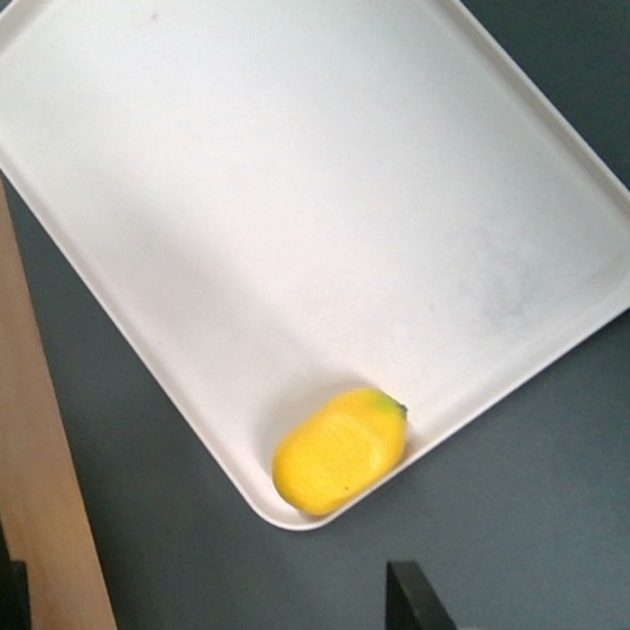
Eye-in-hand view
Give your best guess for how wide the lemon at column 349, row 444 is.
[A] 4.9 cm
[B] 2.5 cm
[A] 4.9 cm
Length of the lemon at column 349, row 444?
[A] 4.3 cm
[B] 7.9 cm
[B] 7.9 cm
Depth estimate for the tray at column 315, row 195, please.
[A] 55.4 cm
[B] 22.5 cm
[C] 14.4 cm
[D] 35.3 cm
[D] 35.3 cm
